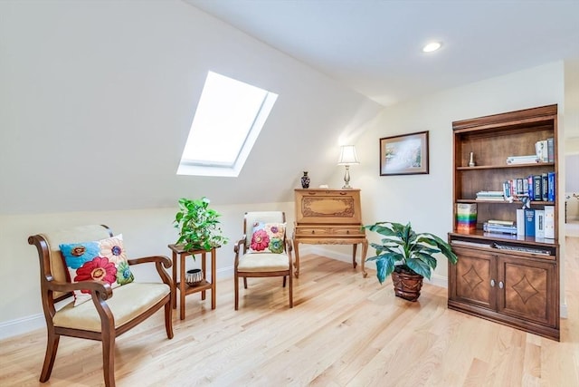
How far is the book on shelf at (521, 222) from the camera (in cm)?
235.2
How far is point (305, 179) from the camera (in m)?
3.758
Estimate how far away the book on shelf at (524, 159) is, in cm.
236.7
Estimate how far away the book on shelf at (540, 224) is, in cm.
224.4
